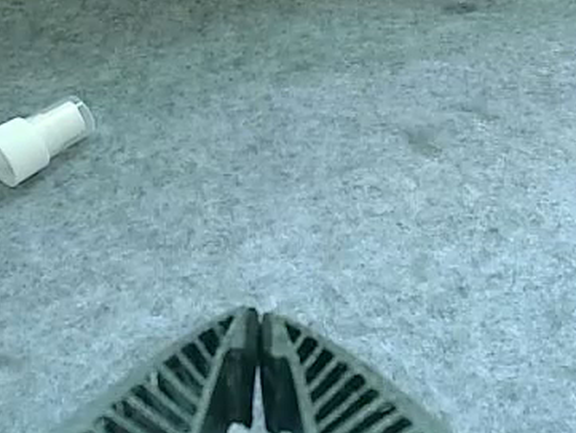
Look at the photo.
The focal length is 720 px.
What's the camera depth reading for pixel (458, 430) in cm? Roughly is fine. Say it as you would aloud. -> twenty-one centimetres
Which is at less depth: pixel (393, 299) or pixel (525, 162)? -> pixel (393, 299)
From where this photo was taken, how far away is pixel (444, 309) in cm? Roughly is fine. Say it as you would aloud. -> twenty-four centimetres
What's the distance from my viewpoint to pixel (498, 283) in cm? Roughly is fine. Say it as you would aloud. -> twenty-five centimetres
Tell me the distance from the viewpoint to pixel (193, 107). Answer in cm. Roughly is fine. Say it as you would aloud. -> thirty-two centimetres
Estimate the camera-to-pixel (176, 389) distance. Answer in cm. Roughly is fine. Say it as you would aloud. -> eleven centimetres
